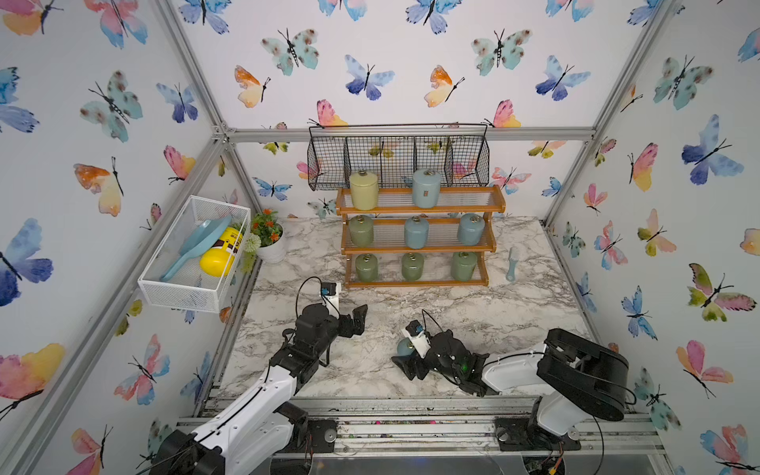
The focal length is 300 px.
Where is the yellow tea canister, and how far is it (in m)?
(364, 184), 0.809 m
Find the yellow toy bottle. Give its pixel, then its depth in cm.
(219, 259), 71.3 cm
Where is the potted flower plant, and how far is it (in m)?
(266, 240), 1.033 m
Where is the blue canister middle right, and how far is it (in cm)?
(470, 228), 91.6 cm
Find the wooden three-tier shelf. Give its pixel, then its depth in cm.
(400, 236), 96.1 cm
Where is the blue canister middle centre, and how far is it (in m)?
(416, 227), 0.914 m
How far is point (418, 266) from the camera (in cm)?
99.9
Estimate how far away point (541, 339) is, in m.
0.923
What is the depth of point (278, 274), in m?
1.087
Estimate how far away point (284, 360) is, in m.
0.607
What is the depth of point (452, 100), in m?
0.898
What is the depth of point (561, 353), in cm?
51.8
